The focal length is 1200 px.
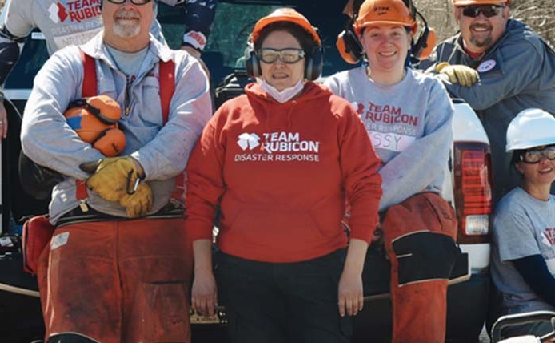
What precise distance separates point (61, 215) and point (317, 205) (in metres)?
0.96

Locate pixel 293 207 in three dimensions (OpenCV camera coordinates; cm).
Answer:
(6, 13, 429)

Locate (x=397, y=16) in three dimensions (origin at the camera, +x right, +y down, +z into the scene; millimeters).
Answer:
(470, -606, 4740)

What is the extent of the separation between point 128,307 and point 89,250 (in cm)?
26

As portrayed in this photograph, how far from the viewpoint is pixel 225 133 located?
4.37m

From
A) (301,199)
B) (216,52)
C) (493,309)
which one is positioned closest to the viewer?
(301,199)

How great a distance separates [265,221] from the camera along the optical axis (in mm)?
4289

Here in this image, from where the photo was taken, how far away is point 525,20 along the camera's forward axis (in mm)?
13652

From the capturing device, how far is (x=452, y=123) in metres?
4.71

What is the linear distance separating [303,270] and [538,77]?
186cm

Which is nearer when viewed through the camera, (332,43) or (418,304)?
(418,304)

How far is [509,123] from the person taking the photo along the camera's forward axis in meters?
5.62

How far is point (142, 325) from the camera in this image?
14.3 ft

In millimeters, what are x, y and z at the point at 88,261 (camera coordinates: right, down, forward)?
(-692, 330, 4359)

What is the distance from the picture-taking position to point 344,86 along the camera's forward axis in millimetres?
4894

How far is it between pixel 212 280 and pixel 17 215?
4.30 feet

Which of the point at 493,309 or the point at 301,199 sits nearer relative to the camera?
the point at 301,199

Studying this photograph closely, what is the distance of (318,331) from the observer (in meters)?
4.33

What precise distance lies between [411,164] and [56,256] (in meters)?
1.38

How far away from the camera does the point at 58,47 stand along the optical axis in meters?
5.49

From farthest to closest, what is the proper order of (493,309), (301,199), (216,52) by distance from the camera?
(216,52) → (493,309) → (301,199)

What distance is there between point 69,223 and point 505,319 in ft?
5.32

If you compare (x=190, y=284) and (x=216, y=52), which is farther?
(x=216, y=52)
